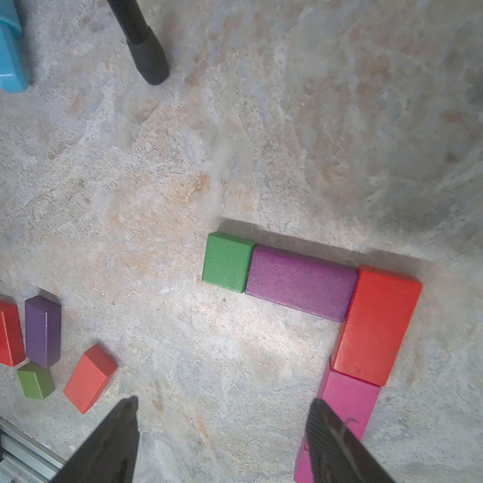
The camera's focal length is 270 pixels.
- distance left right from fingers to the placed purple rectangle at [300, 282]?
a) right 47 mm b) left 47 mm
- a) right 47 mm
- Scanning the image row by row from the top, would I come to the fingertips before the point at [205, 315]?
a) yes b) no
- b) no
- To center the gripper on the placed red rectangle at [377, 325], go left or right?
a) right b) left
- a) right
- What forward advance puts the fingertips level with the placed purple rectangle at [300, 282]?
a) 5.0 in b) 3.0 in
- b) 3.0 in
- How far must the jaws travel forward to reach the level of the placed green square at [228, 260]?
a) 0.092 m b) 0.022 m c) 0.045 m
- a) 0.092 m
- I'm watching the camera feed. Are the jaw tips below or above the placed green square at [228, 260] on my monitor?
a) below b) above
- a) below
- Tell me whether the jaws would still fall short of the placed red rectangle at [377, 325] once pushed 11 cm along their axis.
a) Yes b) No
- b) No
